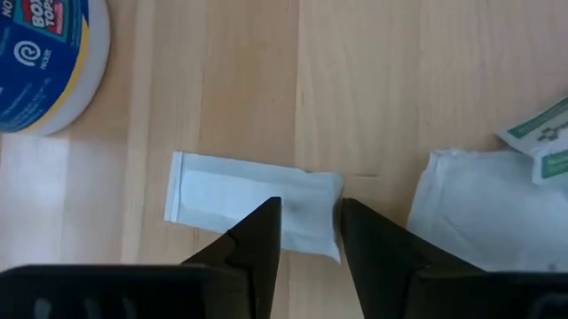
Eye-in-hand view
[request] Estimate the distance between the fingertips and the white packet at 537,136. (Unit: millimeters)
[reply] About 73 millimeters from the white packet at 537,136.
